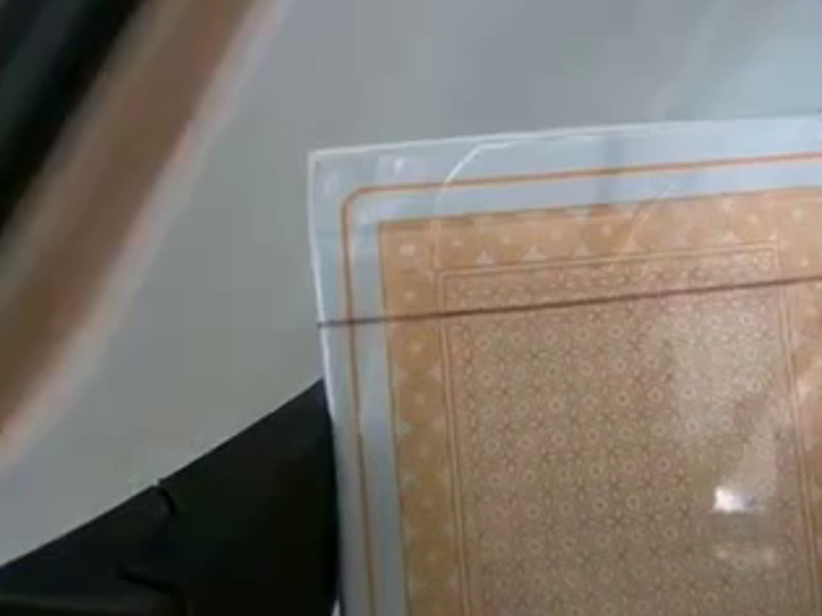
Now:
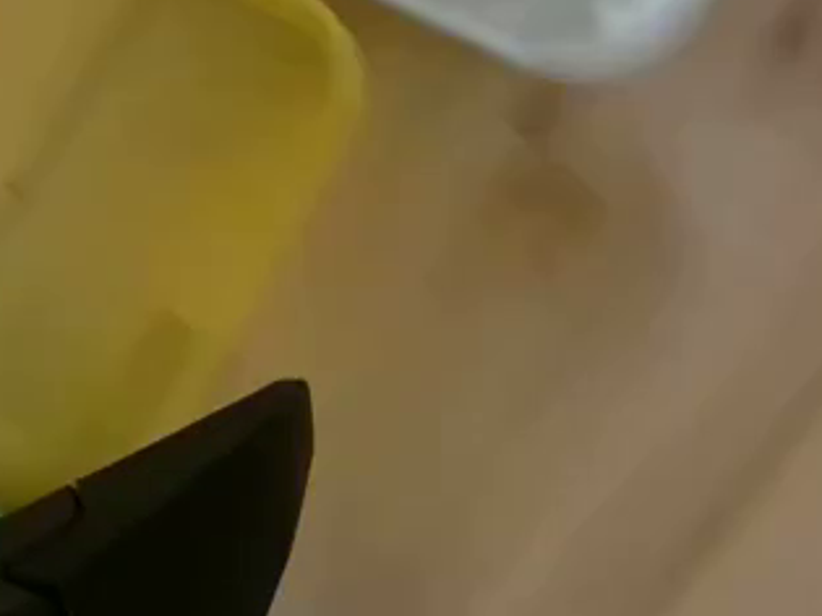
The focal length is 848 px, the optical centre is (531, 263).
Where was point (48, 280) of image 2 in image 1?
out of view
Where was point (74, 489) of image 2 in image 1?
on the gripper
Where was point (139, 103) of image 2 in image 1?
out of view
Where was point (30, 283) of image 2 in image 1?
out of view
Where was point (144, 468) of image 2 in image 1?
on the gripper
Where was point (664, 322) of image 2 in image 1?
out of view
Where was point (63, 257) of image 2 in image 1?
out of view
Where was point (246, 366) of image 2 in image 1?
out of view
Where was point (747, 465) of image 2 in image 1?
out of view
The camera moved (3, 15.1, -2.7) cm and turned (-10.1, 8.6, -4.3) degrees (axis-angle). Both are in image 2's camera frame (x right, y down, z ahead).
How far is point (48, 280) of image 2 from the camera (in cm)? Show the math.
Same point in image 1: out of view, so can't triangulate
Depth ≈ 22.6 cm
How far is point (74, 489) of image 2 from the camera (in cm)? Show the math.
Same point in image 1: it moves with the camera, so can't triangulate
Depth ≈ 7.5 cm
